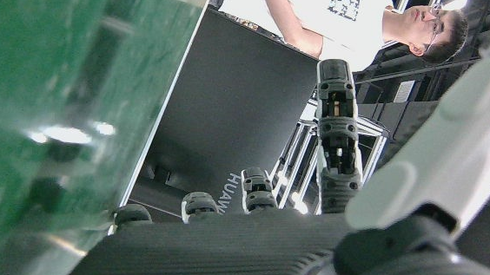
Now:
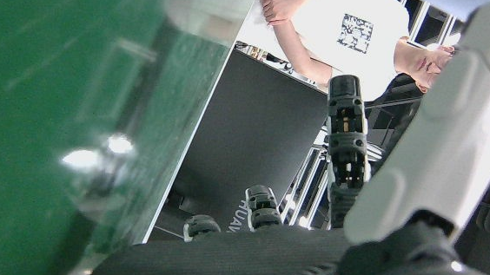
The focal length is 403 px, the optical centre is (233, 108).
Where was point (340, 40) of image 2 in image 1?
[330, 7]
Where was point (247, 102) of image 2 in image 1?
[232, 70]
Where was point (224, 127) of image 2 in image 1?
[209, 98]
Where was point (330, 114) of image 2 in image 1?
moved
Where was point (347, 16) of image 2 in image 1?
out of view
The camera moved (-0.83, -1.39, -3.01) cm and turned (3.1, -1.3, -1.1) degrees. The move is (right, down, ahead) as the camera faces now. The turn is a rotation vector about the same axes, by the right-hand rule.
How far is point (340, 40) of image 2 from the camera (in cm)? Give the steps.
In image 1: (330, 7)
Lens distortion: small
Without the rotation = (330, 7) rotated by (-3.1, 1.3, 1.1) degrees = (340, 31)
Disparity in y = 31 - 40 = -9 px, too small to triangulate
Depth: about 135.9 cm
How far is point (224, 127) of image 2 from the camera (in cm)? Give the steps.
In image 1: (209, 98)
Lens distortion: small
Without the rotation = (209, 98) rotated by (-3.1, 1.3, 1.1) degrees = (218, 119)
Disparity in y = 119 - 127 = -8 px, too small to triangulate
Depth: about 61.9 cm
